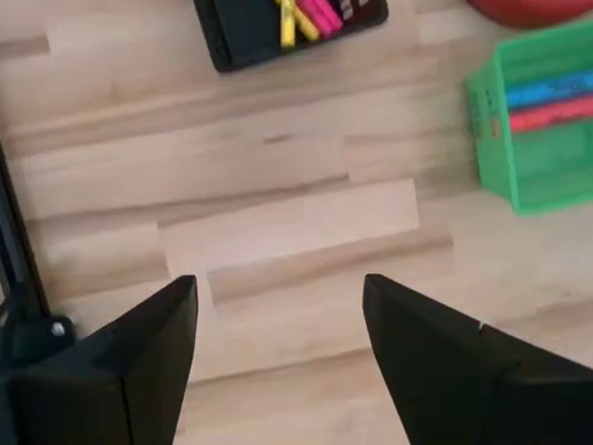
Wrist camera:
> Identify the one nearer the gripper fingertips: the blue marker at column 545, row 92 or the yellow marker at column 287, row 20.
The yellow marker.
